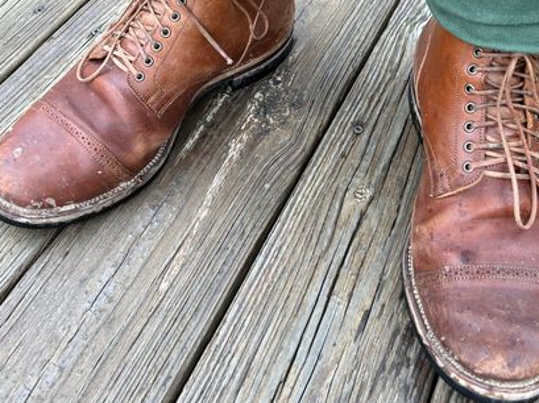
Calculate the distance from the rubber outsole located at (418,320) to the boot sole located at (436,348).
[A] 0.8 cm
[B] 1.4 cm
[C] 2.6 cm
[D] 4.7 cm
C
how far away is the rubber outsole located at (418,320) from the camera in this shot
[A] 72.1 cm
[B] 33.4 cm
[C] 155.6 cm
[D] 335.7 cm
A
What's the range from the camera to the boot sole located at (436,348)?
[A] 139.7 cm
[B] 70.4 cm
B
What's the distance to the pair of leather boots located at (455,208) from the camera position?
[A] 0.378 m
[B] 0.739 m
B
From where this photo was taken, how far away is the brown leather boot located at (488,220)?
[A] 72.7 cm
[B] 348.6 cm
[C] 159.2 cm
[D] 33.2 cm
A
